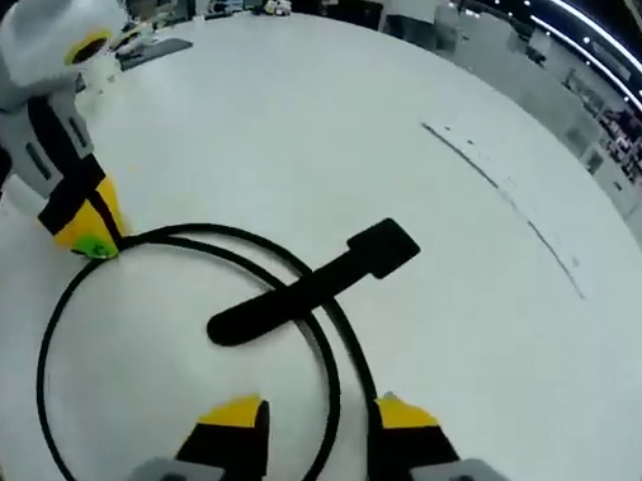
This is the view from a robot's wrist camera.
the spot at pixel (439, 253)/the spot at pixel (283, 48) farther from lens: spot at pixel (283, 48)
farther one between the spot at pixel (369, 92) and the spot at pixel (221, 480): spot at pixel (369, 92)
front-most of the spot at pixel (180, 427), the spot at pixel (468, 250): spot at pixel (180, 427)
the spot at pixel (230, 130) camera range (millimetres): 241
